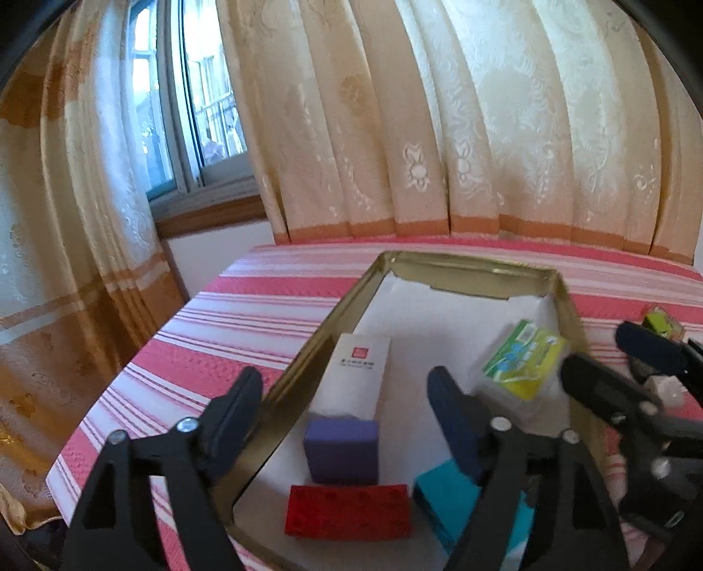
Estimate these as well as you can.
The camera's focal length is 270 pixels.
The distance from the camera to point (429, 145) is 0.348 metres.
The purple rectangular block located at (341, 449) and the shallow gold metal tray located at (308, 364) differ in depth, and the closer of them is the purple rectangular block.
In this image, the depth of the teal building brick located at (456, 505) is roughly 0.087 metres.
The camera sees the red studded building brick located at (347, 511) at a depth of 0.100 metres.
